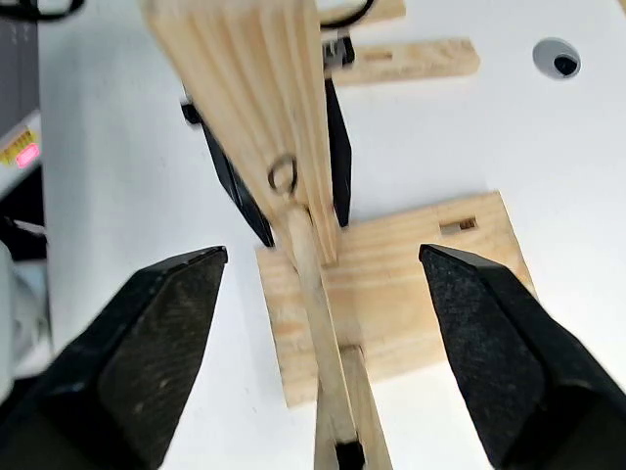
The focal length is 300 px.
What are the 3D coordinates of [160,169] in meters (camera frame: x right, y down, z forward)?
(-0.157, -0.076, 0.296)

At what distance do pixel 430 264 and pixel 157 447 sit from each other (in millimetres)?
86

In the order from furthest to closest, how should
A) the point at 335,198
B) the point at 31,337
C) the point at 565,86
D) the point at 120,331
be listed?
the point at 565,86 → the point at 31,337 → the point at 335,198 → the point at 120,331

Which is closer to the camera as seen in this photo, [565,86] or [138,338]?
[138,338]

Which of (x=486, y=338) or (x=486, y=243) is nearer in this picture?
(x=486, y=338)

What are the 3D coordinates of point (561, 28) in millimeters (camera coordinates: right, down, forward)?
(295, -263, 350)

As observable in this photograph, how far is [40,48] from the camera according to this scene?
31.4 centimetres

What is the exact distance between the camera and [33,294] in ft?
0.882

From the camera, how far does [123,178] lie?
293 mm

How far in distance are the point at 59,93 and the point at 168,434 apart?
39.3 centimetres

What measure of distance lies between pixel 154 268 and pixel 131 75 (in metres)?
0.343

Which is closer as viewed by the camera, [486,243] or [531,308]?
[531,308]

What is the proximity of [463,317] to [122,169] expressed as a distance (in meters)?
0.332

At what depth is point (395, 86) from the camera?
1.071ft

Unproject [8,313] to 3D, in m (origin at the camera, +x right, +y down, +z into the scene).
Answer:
(-0.242, 0.053, 0.228)

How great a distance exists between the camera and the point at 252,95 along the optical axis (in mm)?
87

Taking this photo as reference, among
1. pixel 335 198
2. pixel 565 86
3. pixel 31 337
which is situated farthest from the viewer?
pixel 565 86

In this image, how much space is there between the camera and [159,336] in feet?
0.204

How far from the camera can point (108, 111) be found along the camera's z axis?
1.001ft

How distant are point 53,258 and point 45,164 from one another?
9.6cm

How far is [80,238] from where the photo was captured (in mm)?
282

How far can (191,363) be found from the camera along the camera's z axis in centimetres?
7.6

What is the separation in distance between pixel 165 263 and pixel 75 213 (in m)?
0.289
